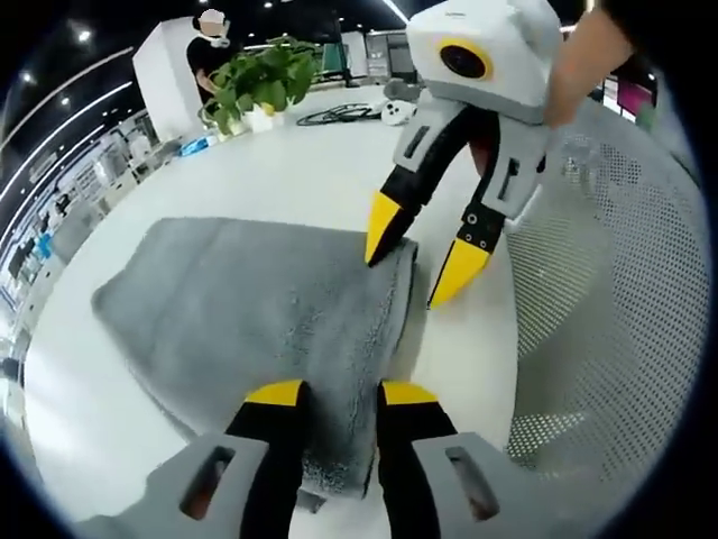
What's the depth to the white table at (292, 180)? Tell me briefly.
About 29.9 cm from the camera.
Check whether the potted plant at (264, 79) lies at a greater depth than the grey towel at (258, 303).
Yes
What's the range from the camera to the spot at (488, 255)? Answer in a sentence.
The spot at (488, 255) sits about 11.3 cm away.
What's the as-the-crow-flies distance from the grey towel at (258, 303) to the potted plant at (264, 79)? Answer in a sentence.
I'd say 62.6 cm.
